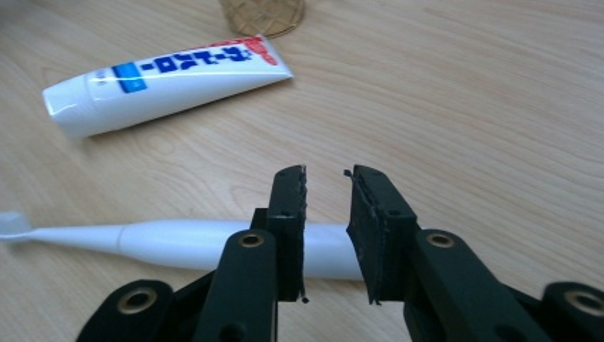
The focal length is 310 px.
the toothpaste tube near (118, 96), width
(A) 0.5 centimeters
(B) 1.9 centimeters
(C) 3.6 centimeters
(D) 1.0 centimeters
C
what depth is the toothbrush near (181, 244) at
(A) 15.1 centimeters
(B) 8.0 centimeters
A
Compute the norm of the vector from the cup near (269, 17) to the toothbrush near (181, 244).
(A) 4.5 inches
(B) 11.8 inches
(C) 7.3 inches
C
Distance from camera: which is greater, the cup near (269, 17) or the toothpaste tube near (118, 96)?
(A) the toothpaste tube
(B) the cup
B
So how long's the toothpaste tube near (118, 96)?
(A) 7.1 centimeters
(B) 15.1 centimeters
B
